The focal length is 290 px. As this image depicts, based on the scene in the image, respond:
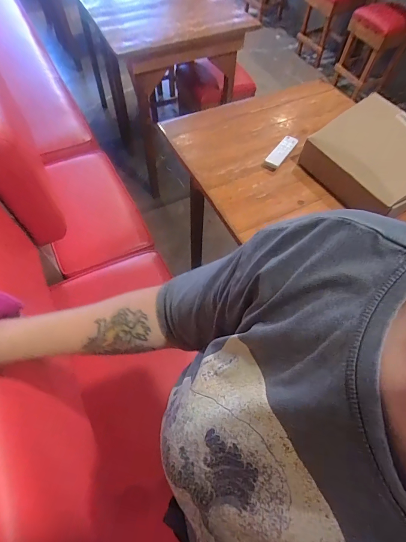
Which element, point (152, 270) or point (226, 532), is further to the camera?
point (152, 270)

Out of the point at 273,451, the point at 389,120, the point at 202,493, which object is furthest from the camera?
the point at 389,120

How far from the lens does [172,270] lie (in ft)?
5.004

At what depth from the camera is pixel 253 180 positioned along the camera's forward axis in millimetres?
755

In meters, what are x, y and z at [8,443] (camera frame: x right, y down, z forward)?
(-0.206, 0.183, 0.313)

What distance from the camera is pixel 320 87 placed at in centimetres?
96.3

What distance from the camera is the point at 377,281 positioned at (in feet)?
0.630

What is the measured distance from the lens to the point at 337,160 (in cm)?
68.9

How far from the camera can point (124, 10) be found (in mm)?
1164

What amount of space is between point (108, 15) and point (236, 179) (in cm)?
100.4

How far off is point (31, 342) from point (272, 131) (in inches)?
32.33

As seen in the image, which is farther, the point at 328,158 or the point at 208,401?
the point at 328,158

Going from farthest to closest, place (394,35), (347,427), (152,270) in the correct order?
(394,35) > (152,270) > (347,427)

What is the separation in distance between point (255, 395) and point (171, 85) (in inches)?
95.97

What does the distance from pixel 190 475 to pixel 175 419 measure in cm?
4.3

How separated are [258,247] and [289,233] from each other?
0.033 metres

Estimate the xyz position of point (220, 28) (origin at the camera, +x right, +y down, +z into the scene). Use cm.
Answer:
(7.3, -103.2, 125.5)

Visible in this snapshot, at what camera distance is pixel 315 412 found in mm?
184

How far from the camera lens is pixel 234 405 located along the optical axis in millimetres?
224

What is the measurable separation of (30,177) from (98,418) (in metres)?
0.530

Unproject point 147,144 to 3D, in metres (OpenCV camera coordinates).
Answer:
(-0.304, -0.684, 1.599)

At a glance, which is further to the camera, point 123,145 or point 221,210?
point 123,145

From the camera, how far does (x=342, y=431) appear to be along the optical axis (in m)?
0.173
